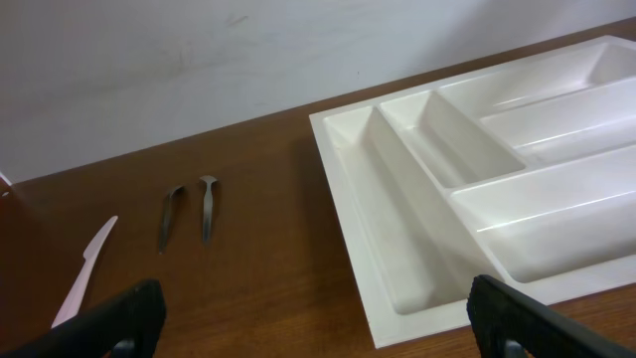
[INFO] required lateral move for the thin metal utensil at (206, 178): left
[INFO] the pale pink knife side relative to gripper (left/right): left
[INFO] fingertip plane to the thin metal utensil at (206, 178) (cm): 35.7
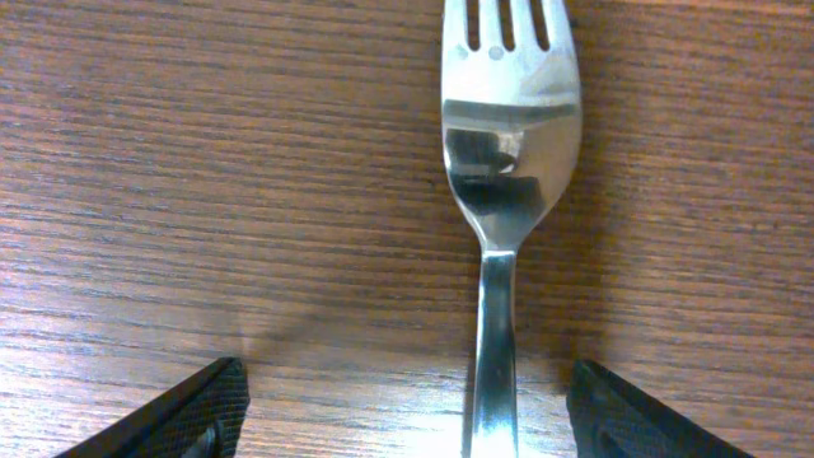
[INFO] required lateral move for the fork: right
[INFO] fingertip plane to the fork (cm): 1.0
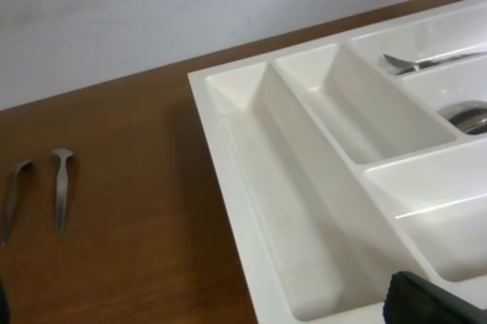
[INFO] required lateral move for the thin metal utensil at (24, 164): left
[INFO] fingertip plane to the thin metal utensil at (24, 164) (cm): 33.7
